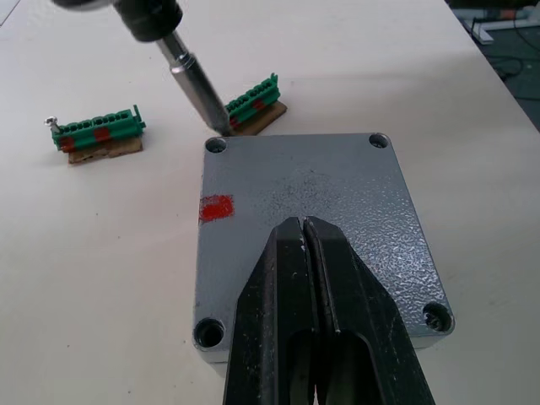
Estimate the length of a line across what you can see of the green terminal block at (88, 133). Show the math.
Physical span ≈ 4.6 cm
Edges: (54, 143), (141, 119)
Span in the image = √((141 - 54)² + (143 - 119)²) = 90 px
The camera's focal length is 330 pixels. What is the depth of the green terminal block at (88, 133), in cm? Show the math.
Depth = focal length · physical span / span in the image = 330 · 4.6 / 90 = 16.9 cm
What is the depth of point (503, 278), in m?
0.144
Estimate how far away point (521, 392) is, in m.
0.119
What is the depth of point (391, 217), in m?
0.107
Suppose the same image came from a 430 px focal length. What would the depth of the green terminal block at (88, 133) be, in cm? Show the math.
Depth = focal length · physical span / span in the image = 430 · 4.6 / 90 = 22.0 cm
